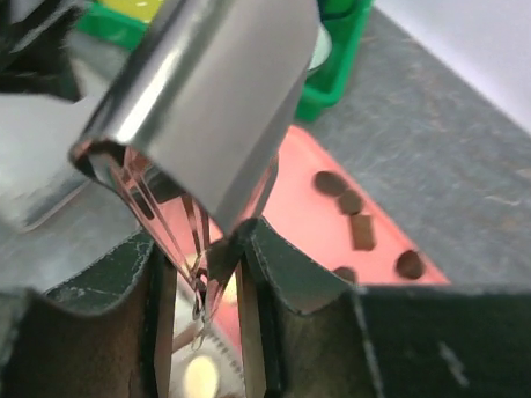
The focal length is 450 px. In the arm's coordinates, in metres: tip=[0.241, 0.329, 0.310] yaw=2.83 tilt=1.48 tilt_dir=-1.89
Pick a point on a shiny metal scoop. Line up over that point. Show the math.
Shiny metal scoop: at (184, 133)
Spot straight below the gripper: (206, 206)
Error right in the image ≈ -0.011 m
Error up in the image ≈ -0.020 m, after correcting for the viewing angle (in raw pixels, the point is above the landing spot)
Image right, in the arm's axes = (cos(yaw), sin(yaw)) = (cos(2.83), sin(2.83)) = (-0.952, 0.307)
Image up, in the arm's axes = (-sin(yaw), cos(yaw)) = (-0.307, -0.952)
Move = error right × image right + error up × image up = -0.011 × (-0.952, 0.307) + (-0.020) × (-0.307, -0.952) = (0.017, 0.016) m
New position = tip + move = (0.241, 0.329) + (0.017, 0.016) = (0.258, 0.345) m
Length of the move = √(0.017² + 0.016²) = 0.023 m
Lined up before moving (within 0.02 m)? 0.023 ≥ 0.02, so no
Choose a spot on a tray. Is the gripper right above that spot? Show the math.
Tray: at (304, 216)
Spot straight below the gripper: (206, 206)
Error right in the image ≈ 0.135 m
Error up in the image ≈ 0.141 m, after correcting for the viewing angle (in raw pixels, the point is below the landing spot)
Image right, in the arm's axes = (cos(yaw), sin(yaw)) = (cos(2.83), sin(2.83)) = (-0.952, 0.307)
Image up, in the arm's axes = (-sin(yaw), cos(yaw)) = (-0.307, -0.952)
Move = error right × image right + error up × image up = 0.135 × (-0.952, 0.307) + 0.141 × (-0.307, -0.952) = (-0.172, -0.093) m
New position = tip + move = (0.241, 0.329) + (-0.172, -0.093) = (0.069, 0.236) m
Length of the move = √((-0.172)² + (-0.093)²) = 0.196 m
Lined up (within 0.02 m)? 0.196 ≥ 0.02, so no
